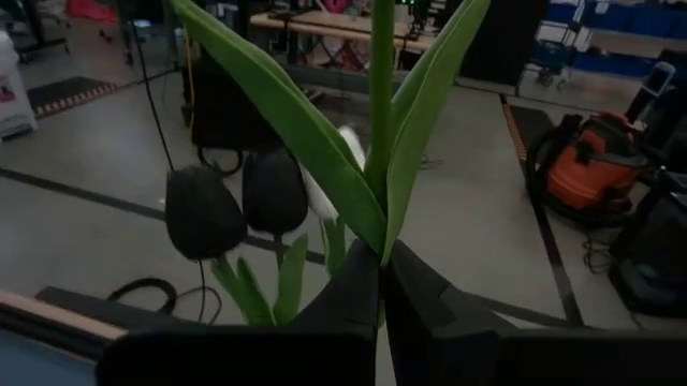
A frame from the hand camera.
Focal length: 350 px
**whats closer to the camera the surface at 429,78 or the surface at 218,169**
The surface at 429,78

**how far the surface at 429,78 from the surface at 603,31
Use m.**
5.52 m

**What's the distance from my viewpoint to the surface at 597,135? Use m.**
2.09 m

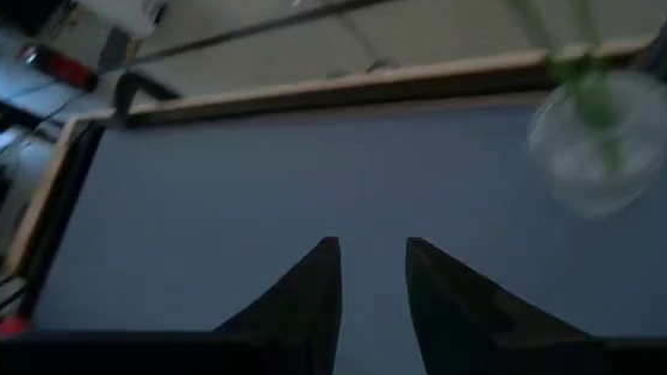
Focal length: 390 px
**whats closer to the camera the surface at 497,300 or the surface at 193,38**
The surface at 497,300

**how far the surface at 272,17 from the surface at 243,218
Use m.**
1.88 m

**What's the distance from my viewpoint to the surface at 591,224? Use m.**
0.26 m

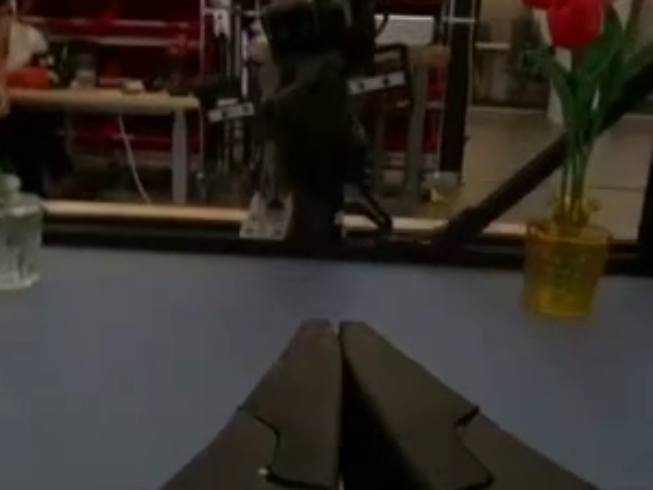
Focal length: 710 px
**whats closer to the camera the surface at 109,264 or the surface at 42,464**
The surface at 42,464

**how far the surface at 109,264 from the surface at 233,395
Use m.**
0.29 m

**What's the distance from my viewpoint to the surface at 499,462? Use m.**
0.07 m

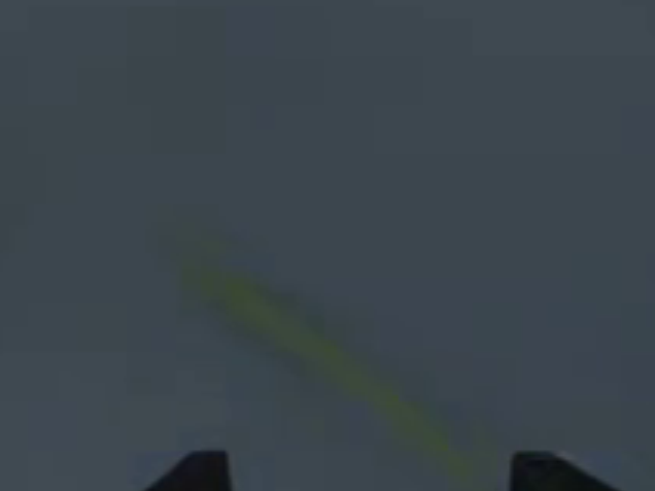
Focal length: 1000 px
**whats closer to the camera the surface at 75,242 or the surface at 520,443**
The surface at 520,443

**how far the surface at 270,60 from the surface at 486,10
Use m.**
0.07 m

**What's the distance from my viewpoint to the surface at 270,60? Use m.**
0.32 m

